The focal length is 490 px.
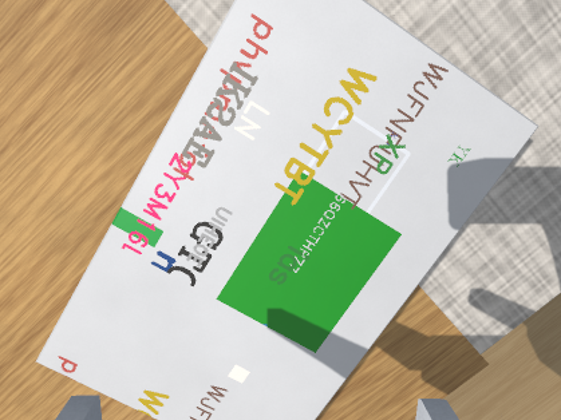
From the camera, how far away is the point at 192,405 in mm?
239

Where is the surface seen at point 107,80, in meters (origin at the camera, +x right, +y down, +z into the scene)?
(-0.091, -0.068, 0.261)

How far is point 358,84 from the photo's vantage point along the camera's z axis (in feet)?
0.674

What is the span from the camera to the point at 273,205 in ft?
0.708

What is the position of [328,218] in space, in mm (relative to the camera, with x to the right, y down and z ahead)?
(21, 4, 219)

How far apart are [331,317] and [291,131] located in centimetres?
8.9

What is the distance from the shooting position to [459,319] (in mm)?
310

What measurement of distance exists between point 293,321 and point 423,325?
0.117 meters

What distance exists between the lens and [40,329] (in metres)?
0.294

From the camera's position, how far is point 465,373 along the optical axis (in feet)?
1.048

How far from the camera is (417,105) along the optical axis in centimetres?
20.9

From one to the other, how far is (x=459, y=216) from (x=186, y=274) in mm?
126

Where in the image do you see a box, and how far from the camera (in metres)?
[281, 214], 0.217 metres

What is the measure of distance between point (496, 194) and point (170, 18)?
0.205 meters

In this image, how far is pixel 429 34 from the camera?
26.6 centimetres
